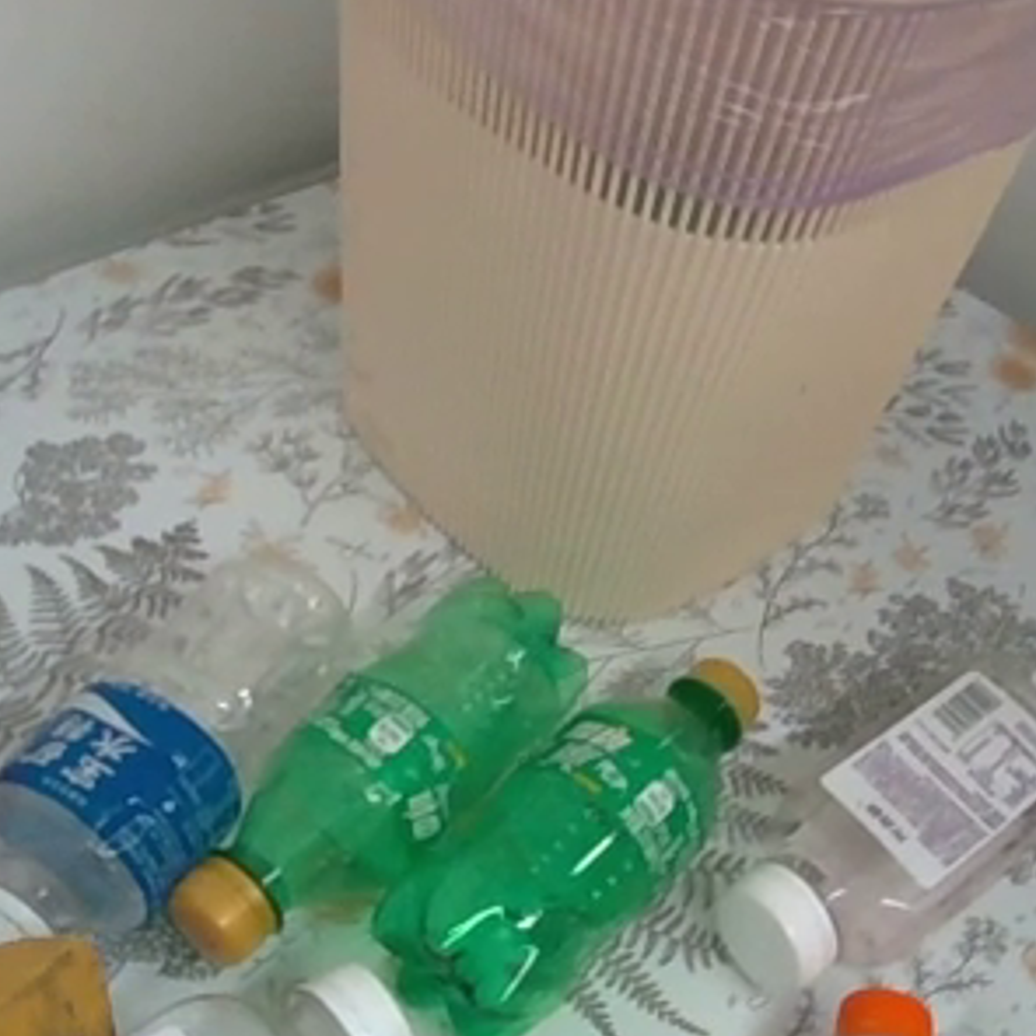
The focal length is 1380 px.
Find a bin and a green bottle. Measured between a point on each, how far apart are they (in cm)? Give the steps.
Bin: pixel (687, 134), depth ≈ 39.1 cm
Green bottle: pixel (491, 925), depth ≈ 40.5 cm
Difference across the image ≈ 23.6 cm
Depth difference = 40.5 - 39.1 = 1.4 cm
Total distance = √(difference across the image² + depth difference²) = √(23.6² + 1.4²) = 23.6 cm
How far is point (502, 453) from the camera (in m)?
0.52
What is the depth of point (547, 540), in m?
0.53
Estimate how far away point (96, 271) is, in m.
0.65
